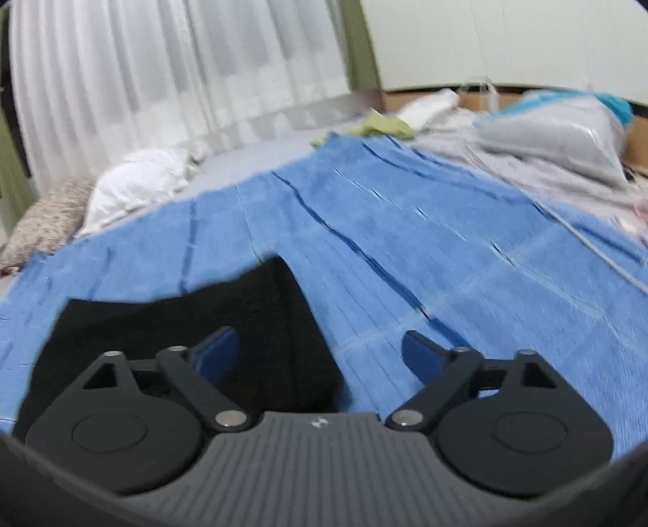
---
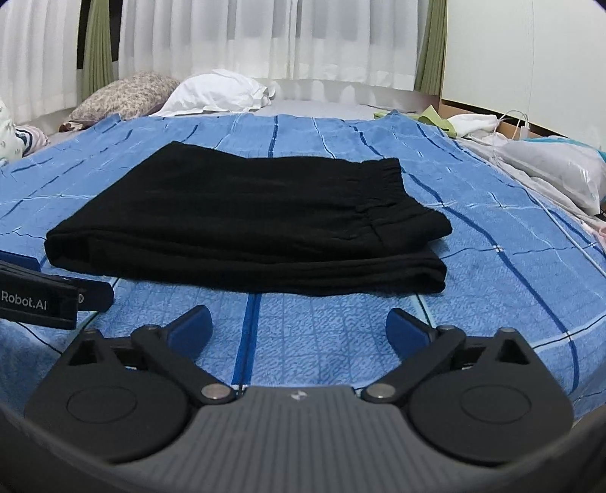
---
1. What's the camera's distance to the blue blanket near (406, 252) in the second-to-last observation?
about 29.6 centimeters
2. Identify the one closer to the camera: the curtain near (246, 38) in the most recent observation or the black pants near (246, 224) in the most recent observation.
the black pants
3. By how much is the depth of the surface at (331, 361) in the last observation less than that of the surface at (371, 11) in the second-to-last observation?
96.5 centimeters
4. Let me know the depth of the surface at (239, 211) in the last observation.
about 23.5 centimeters
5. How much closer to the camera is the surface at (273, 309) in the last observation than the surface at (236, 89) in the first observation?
120.8 centimeters
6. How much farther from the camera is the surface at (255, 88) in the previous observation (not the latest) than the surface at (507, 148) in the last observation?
84.4 centimeters
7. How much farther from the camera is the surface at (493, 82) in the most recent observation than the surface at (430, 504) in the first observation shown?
82.9 centimeters
